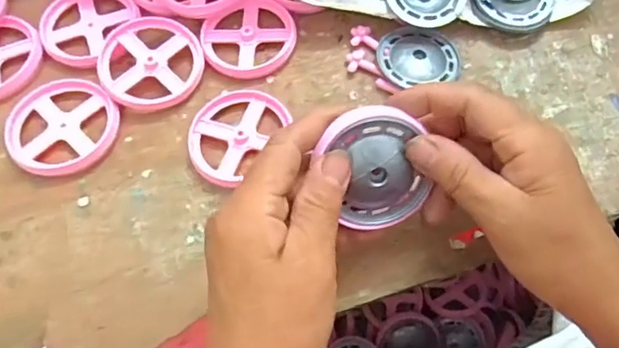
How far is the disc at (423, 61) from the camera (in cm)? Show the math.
Opposite edges: (375, 57), (459, 57)
Actual span: about 5.8 cm
Span in pixels = 459 - 375 = 84 px
Focal length: about 550 px
Depth = focal length * actual span / span in pixels = 550 * 5.8 / 84 = 38.0 cm
